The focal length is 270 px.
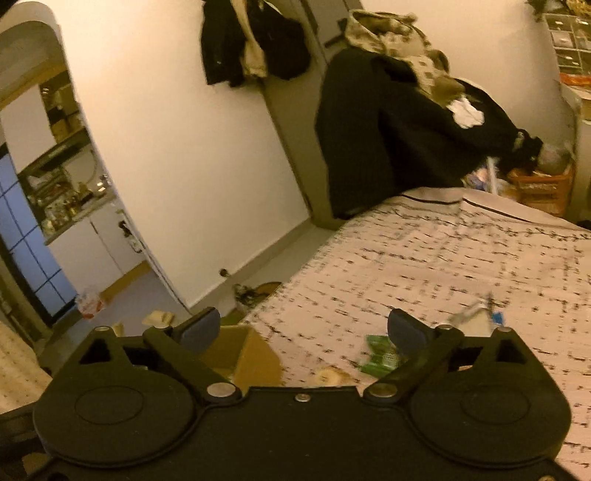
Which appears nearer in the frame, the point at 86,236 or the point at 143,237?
the point at 143,237

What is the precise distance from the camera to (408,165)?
0.51 metres

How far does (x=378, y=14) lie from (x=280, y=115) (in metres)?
0.94

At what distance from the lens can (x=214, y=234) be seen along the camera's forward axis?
1.34 m

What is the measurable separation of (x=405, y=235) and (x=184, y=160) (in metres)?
1.09

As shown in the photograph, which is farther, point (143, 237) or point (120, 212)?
point (120, 212)

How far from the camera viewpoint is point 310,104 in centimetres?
119.3

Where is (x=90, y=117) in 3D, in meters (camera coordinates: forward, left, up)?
(0.840, 0.931, 0.548)

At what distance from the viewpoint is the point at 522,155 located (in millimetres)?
447

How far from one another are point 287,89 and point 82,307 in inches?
86.20

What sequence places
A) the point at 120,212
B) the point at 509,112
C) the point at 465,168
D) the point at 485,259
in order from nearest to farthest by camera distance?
the point at 485,259 < the point at 465,168 < the point at 509,112 < the point at 120,212

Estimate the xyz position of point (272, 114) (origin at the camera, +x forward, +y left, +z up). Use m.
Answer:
(1.413, 0.173, 0.719)

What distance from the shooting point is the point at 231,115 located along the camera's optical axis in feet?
4.19

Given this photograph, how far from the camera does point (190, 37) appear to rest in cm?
102.1

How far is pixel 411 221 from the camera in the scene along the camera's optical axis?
1.662 ft

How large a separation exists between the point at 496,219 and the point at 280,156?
1.29 metres

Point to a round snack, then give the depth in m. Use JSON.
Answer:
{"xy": [331, 376], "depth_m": 0.292}

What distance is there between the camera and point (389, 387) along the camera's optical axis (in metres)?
0.06
